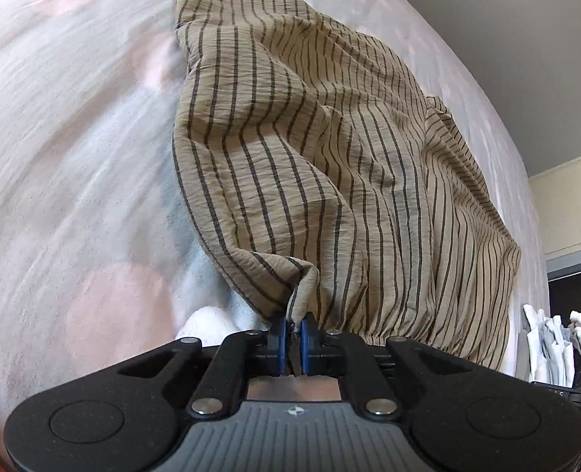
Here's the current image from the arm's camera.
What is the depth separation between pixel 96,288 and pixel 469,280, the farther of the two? 0.176 m
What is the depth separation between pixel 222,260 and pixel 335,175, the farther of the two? 0.068 m
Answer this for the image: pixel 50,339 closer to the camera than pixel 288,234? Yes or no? yes
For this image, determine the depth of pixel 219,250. 0.139 m
